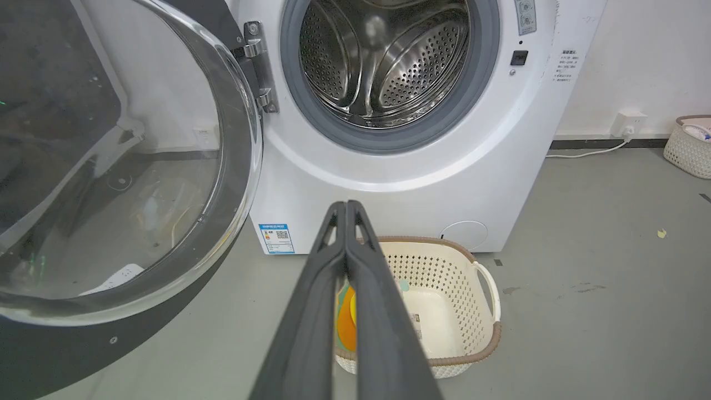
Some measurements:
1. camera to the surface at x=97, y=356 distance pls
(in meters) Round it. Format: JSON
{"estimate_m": 0.29}
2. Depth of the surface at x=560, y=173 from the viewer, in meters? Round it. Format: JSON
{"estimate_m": 0.96}
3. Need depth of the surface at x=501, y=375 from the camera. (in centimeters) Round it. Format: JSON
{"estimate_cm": 49}
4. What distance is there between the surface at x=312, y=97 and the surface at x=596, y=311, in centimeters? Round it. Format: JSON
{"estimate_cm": 75}
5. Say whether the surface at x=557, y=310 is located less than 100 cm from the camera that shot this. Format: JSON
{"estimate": true}
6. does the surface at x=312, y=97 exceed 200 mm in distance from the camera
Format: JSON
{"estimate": true}
